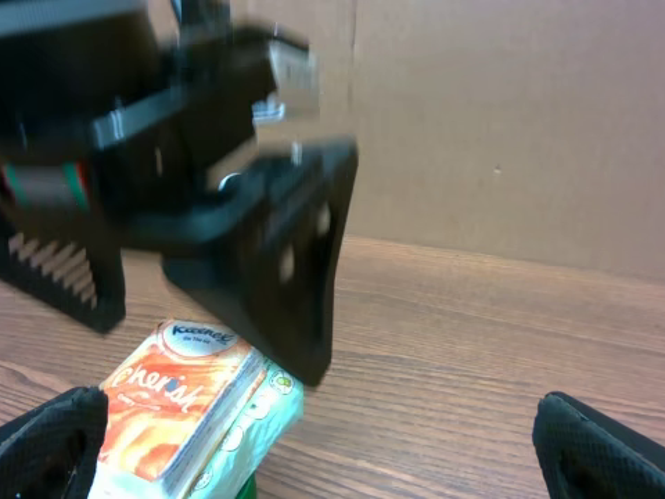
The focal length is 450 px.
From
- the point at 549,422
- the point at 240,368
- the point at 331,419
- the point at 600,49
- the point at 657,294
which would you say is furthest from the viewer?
the point at 657,294

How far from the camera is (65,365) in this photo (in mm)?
375

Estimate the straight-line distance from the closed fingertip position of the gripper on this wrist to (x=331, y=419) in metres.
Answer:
0.26

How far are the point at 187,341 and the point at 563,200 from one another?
0.51 metres

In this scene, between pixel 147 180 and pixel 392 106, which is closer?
pixel 147 180

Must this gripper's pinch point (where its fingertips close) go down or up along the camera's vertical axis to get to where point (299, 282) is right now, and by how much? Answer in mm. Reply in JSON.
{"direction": "up", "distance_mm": 24}

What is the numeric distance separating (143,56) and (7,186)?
4.6cm

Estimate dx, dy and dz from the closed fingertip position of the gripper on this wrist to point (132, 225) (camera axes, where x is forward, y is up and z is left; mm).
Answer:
(1, 40, 41)

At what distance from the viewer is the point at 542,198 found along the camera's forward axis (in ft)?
1.85

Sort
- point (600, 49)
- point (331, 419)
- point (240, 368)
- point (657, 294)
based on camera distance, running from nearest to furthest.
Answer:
point (240, 368) < point (331, 419) < point (600, 49) < point (657, 294)

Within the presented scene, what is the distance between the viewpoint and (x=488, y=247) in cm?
60.8

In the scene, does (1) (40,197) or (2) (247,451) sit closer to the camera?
(1) (40,197)

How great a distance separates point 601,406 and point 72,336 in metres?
0.46

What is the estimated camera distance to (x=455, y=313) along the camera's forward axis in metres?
0.48

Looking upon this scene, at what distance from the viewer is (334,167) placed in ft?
0.41

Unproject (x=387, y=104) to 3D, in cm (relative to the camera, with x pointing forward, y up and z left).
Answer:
(57.0, 18.4, -6.9)

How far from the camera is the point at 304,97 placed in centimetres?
20.2

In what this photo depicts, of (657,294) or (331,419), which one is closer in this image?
(331,419)

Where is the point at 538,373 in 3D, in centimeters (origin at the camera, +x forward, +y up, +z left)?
(39.6, -10.8, -18.0)

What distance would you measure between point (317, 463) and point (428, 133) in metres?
0.42

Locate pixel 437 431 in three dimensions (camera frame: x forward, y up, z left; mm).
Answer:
(331, -134, -77)

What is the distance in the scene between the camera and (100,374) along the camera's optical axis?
1.204 ft

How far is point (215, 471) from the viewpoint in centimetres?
17.6

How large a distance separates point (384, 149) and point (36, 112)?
521 millimetres

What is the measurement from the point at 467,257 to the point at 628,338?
0.688 ft

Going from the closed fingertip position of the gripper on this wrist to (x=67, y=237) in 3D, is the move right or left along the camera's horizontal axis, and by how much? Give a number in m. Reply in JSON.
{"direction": "left", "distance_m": 0.062}

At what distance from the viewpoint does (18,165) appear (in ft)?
0.32
